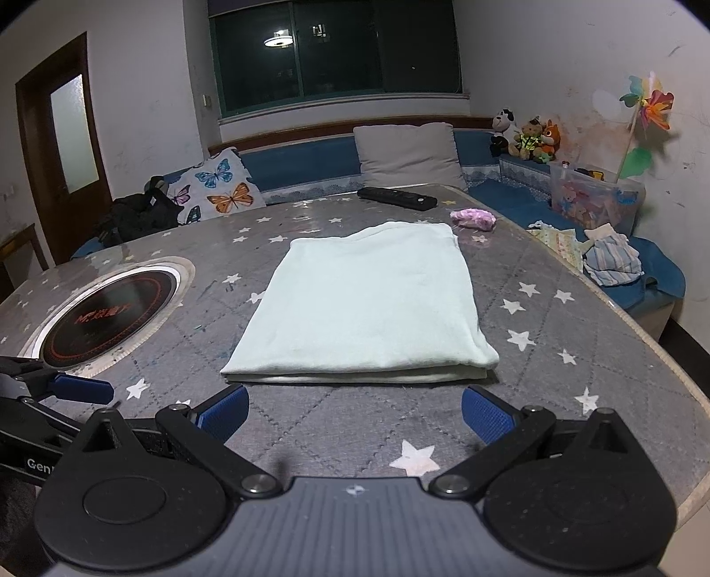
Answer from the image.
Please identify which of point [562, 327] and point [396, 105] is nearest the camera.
point [562, 327]
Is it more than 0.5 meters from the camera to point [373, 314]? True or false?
false
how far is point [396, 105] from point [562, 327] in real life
about 2.606 meters
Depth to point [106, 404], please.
about 0.196 meters
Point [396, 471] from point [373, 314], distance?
about 0.115 meters
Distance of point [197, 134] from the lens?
about 1.738 meters
